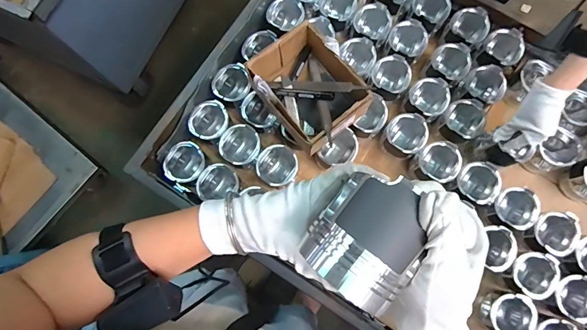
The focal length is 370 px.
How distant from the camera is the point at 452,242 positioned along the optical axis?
0.784 feet

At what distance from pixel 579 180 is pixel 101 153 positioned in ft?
4.736

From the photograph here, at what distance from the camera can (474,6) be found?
806mm

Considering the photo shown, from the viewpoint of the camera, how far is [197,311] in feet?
1.501

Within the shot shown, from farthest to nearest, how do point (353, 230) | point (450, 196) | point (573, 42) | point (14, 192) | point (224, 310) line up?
point (14, 192)
point (573, 42)
point (224, 310)
point (353, 230)
point (450, 196)

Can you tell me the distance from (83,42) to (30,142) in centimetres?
48.9

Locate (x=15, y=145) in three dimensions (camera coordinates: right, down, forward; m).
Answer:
(-0.923, -0.065, 1.226)

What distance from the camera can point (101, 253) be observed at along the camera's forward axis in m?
0.327

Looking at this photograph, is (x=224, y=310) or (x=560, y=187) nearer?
(x=224, y=310)

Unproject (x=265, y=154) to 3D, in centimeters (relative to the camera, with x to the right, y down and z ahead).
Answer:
(-5.7, -2.1, 75.7)

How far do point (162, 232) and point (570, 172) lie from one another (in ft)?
2.686

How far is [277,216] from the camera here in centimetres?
31.8

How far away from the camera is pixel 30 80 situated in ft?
4.757

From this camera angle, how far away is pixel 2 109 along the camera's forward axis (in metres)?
1.245

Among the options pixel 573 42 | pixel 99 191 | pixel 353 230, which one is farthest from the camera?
pixel 99 191

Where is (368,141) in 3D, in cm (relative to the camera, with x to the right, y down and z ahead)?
(16.7, -5.3, 82.8)

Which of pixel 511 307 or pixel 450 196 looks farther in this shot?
pixel 511 307

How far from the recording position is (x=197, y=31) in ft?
5.081

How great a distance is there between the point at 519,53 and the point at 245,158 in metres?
0.623

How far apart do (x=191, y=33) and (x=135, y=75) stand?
1.247ft

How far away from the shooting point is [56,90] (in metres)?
1.450

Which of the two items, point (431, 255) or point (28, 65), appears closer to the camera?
point (431, 255)

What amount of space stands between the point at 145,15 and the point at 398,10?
0.791 meters
